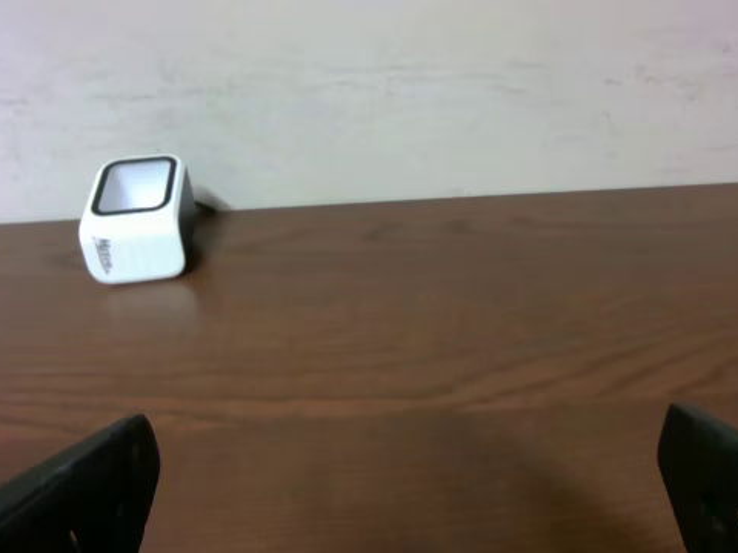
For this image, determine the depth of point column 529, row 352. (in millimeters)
345 millimeters.
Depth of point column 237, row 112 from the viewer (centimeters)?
53.9 centimeters.
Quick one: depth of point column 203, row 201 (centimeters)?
59.8 centimeters.
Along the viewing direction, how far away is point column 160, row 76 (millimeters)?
523 millimeters.
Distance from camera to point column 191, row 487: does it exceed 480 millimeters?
No.
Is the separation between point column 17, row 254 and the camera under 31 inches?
Yes.
